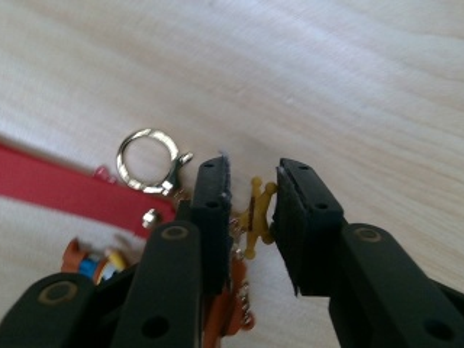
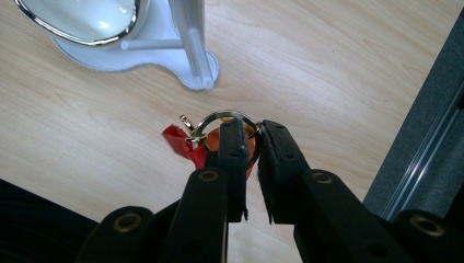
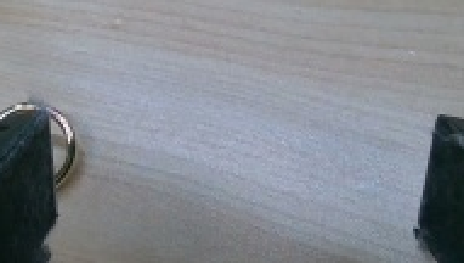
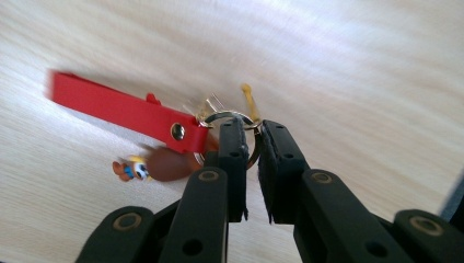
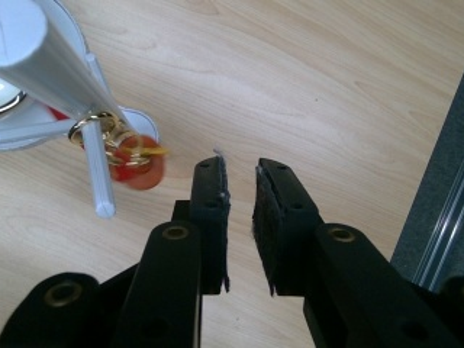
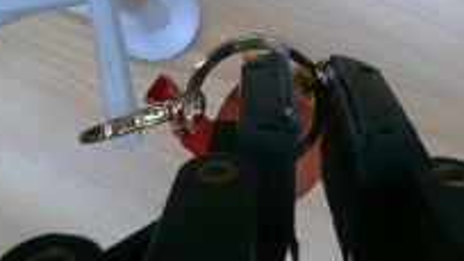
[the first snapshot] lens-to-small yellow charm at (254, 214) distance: 5 in.
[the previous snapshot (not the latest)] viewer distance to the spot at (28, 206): 12 in.
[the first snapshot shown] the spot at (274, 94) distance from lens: 5 in.
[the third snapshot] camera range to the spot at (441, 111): 6 in.
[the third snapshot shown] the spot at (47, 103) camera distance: 6 in.
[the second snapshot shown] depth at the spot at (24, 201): 13 in.
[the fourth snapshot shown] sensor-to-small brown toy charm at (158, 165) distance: 6 in.
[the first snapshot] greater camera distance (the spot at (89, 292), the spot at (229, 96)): The spot at (229, 96).
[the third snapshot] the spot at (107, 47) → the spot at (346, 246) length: 3 in.
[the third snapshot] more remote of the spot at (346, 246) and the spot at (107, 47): The spot at (107, 47).
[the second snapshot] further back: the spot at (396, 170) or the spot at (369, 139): The spot at (396, 170).
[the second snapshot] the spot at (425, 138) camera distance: 44 in.
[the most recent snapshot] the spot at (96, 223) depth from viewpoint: 13 in.
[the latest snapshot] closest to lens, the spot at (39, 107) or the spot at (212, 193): The spot at (212, 193).
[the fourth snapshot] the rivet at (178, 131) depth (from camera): 5 in.
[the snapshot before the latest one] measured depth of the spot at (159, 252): 3 in.
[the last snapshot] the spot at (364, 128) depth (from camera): 3 in.
